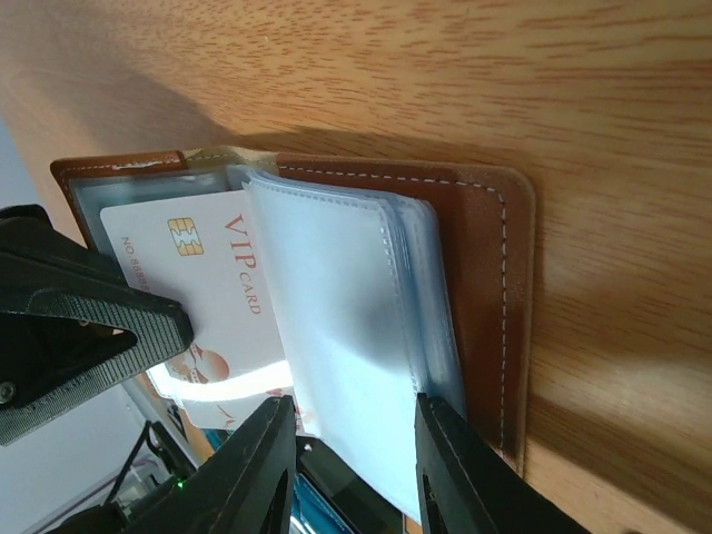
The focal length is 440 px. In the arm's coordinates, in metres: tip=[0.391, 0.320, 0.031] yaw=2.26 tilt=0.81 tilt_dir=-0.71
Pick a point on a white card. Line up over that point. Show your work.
White card: at (184, 249)
Where the gripper would land: (384, 396)
Offset right in the picture ≈ -0.066 m
Offset up in the picture ≈ 0.016 m
Picture right, in the arm's axes = (cos(yaw), sin(yaw)) = (cos(2.26), sin(2.26)) = (-0.636, 0.772)
Picture up, in the arm's axes = (-sin(yaw), cos(yaw)) = (-0.772, -0.636)
Move = offset right * picture right + offset up * picture up = -0.066 * (-0.636, 0.772) + 0.016 * (-0.772, -0.636) = (0.030, -0.061) m
Target = tip + move = (0.391, 0.320) + (0.030, -0.061) = (0.421, 0.259) m
Distance to move = sqrt(0.030^2 + (-0.061)^2) = 0.068 m
Lined up already (within 0.02 m)? 0.068 >= 0.02, so no
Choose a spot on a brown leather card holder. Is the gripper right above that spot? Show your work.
Brown leather card holder: at (483, 203)
Where the gripper would land: (384, 396)
Offset right in the picture ≈ 0.012 m
Offset up in the picture ≈ 0.050 m
Picture right, in the arm's axes = (cos(yaw), sin(yaw)) = (cos(2.26), sin(2.26)) = (-0.636, 0.772)
Picture up, in the arm's axes = (-sin(yaw), cos(yaw)) = (-0.772, -0.636)
Move = offset right * picture right + offset up * picture up = 0.012 * (-0.636, 0.772) + 0.050 * (-0.772, -0.636) = (-0.046, -0.023) m
Target = tip + move = (0.391, 0.320) + (-0.046, -0.023) = (0.345, 0.297) m
Distance to move = sqrt((-0.046)^2 + (-0.023)^2) = 0.051 m
Lined up (within 0.02 m)? 0.051 >= 0.02, so no
